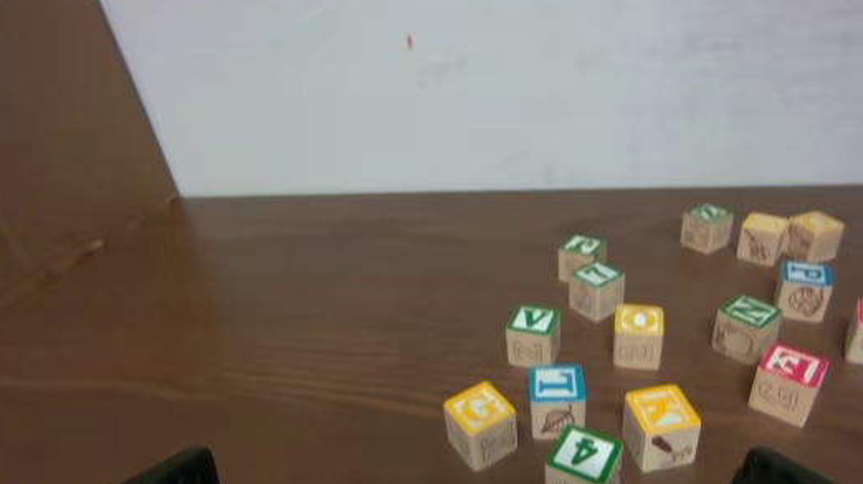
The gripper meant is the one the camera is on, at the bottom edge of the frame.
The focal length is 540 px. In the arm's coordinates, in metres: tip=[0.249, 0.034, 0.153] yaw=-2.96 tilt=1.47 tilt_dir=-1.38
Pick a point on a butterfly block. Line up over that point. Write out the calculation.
Butterfly block: pixel (557, 380)
Spot straight below the gripper: below the picture
Error right in the picture: about 0.038 m
Error up in the picture: about 0.169 m
Picture right, in the arm's axes = (cos(yaw), sin(yaw)) = (cos(-2.96), sin(-2.96)) = (-0.984, -0.181)
Picture up, in the arm's axes = (-sin(yaw), cos(yaw)) = (0.181, -0.984)
Move = error right * picture right + error up * picture up = 0.038 * (-0.984, -0.181) + 0.169 * (0.181, -0.984) = (-0.007, -0.173) m
Target = tip + move = (0.249, 0.034) + (-0.007, -0.173) = (0.242, -0.139) m
Length of the move = sqrt((-0.007)^2 + (-0.173)^2) = 0.173 m
Lined up before moving (within 0.02 m)? 0.173 >= 0.02, so no
